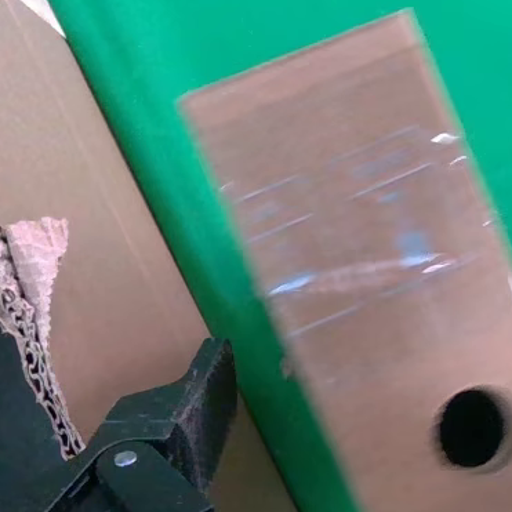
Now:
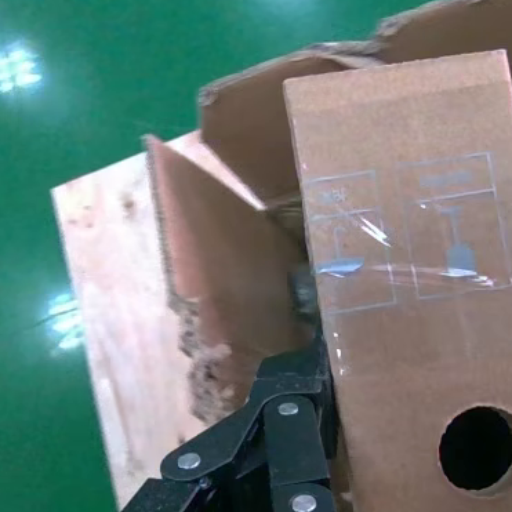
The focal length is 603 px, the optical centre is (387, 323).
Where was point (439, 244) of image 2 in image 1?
moved
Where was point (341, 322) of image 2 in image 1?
moved
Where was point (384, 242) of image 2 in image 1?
moved
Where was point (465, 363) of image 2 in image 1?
moved
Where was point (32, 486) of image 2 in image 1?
out of view
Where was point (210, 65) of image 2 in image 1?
out of view
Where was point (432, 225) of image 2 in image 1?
moved
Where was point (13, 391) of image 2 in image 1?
out of view
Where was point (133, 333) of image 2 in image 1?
out of view
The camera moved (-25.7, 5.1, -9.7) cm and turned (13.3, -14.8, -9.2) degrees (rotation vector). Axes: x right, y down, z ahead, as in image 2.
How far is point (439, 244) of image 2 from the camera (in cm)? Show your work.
In image 1: it moved, so can't triangulate
Depth by eye ≈ 14.0 cm
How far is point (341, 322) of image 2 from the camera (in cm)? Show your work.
In image 1: it moved, so can't triangulate
Depth by eye ≈ 13.9 cm
